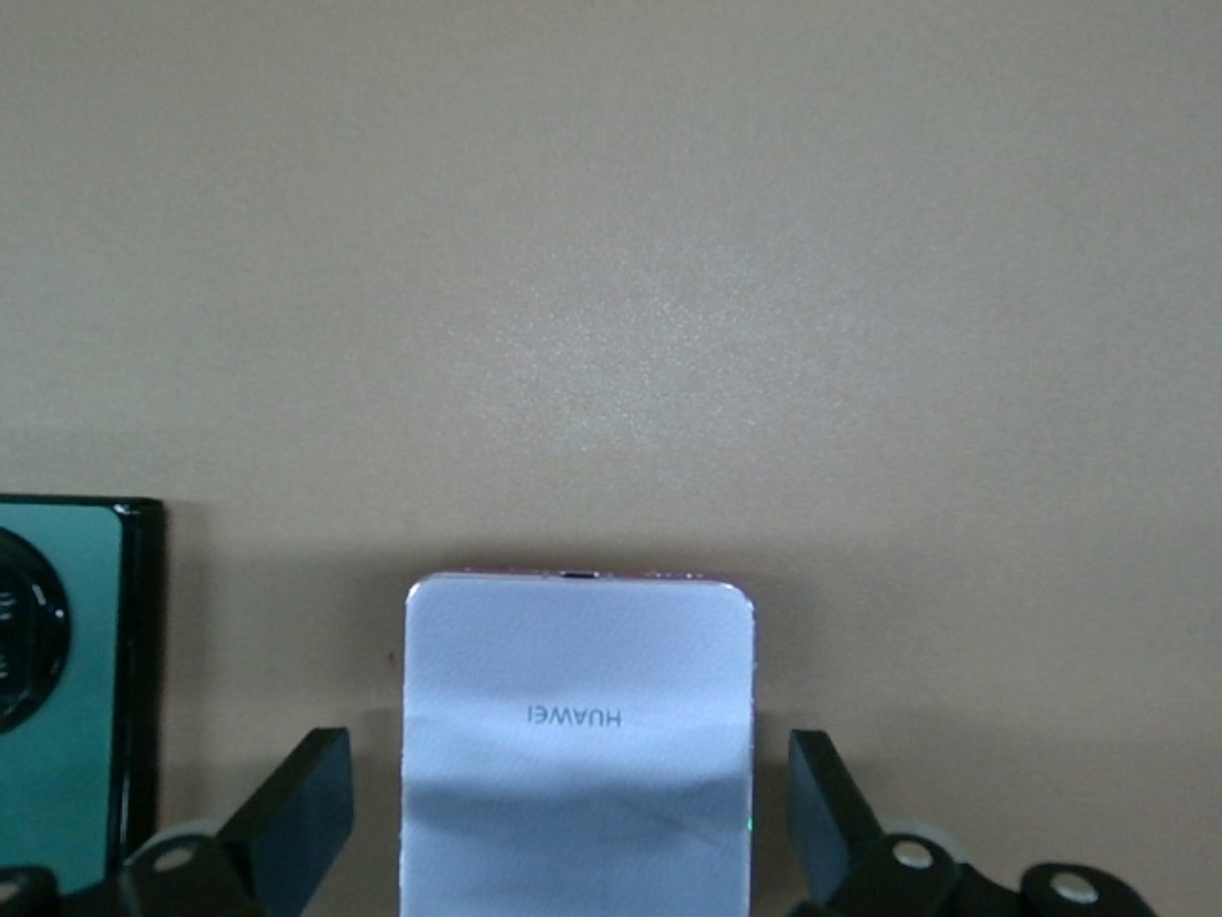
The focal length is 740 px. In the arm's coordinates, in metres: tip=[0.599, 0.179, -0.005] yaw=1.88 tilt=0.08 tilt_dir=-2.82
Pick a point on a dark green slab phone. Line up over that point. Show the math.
Dark green slab phone: pixel (83, 558)
Where the gripper would land: (570, 746)
Offset right in the image: about -0.103 m
Offset up in the image: about 0.045 m
Image right, in the arm's axes = (cos(yaw), sin(yaw)) = (cos(1.88), sin(1.88)) = (-0.304, 0.953)
Image up, in the arm's axes = (-sin(yaw), cos(yaw)) = (-0.953, -0.304)
Move = offset right * image right + offset up * image up = -0.103 * (-0.304, 0.953) + 0.045 * (-0.953, -0.304) = (-0.012, -0.112) m
New position = tip + move = (0.599, 0.179) + (-0.012, -0.112) = (0.587, 0.067) m
Length of the move = sqrt((-0.012)^2 + (-0.112)^2) = 0.113 m
Lined up to begin with (within 0.02 m)? 0.113 >= 0.02, so no
